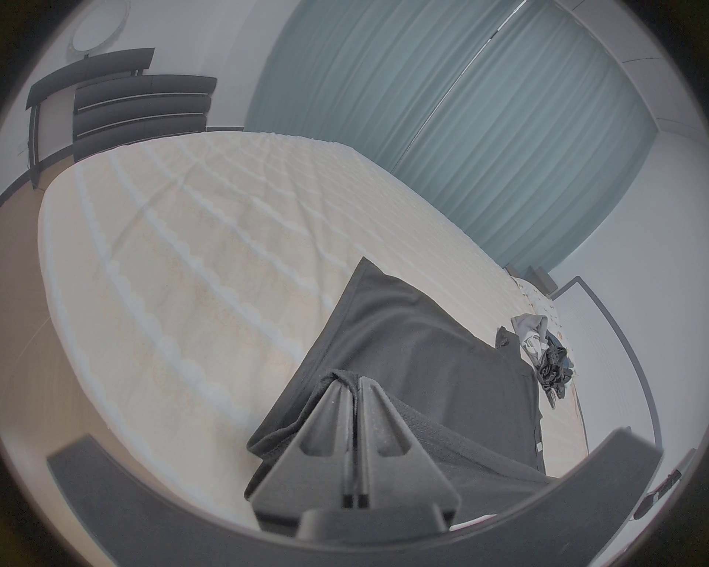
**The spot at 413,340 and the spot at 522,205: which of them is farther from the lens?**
spot at 522,205

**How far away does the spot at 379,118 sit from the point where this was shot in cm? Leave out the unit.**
124.8

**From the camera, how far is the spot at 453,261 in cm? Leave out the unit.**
59.4

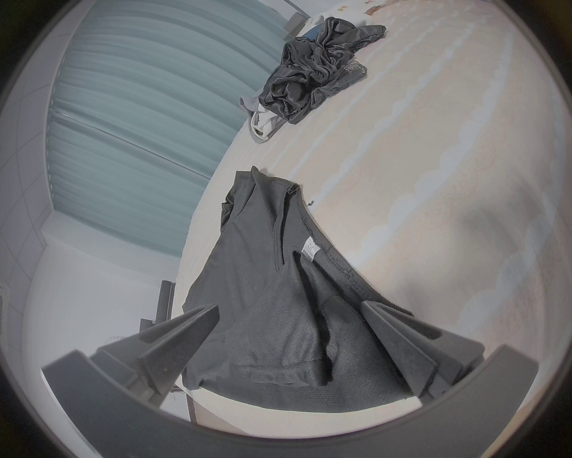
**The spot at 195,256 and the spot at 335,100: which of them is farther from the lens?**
spot at 195,256

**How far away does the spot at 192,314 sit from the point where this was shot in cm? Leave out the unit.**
7.0

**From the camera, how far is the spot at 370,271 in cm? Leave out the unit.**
9.8

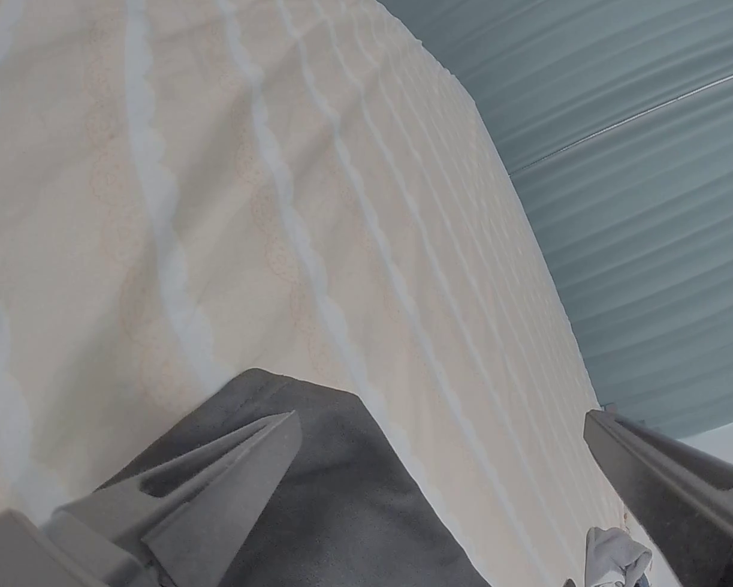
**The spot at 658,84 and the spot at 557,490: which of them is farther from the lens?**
spot at 658,84

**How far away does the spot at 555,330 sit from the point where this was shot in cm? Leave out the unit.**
72.2

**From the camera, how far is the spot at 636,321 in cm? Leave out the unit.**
112.8

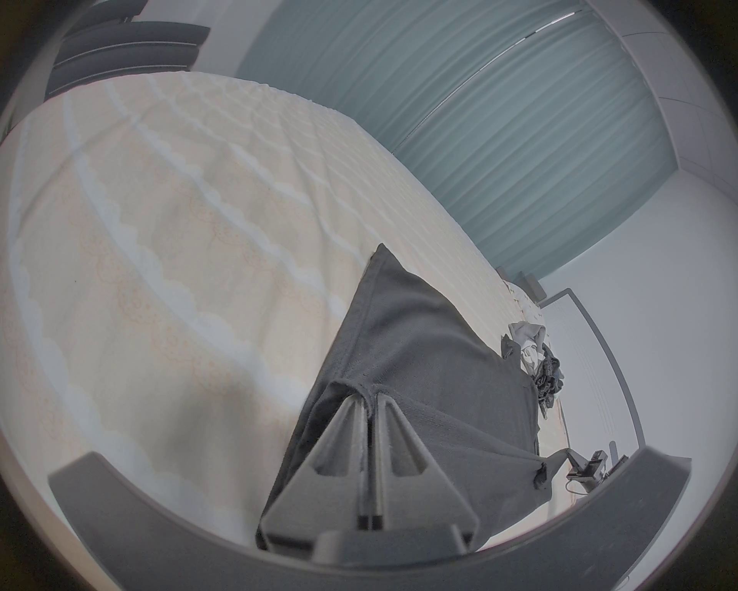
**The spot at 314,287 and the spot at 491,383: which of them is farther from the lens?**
spot at 491,383

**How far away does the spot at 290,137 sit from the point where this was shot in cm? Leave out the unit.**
26.9

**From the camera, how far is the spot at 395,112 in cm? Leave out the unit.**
110.7

